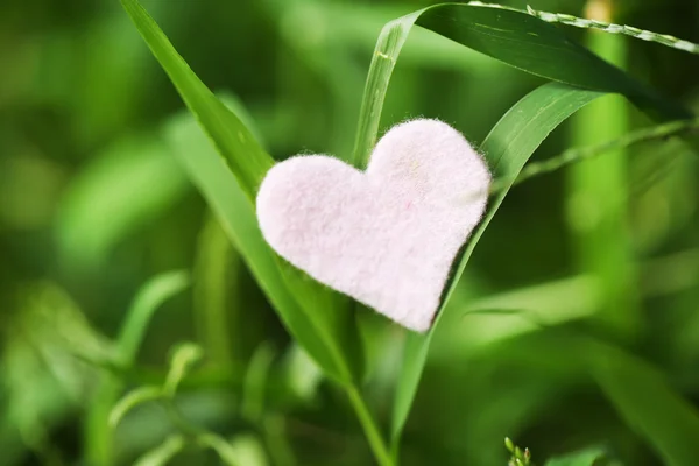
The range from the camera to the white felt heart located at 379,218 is 19cm.
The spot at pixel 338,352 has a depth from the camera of 22cm.
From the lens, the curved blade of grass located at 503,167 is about 19cm away.
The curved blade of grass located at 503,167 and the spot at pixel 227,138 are 5cm apart.
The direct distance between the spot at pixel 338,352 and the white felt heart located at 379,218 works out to 4cm.
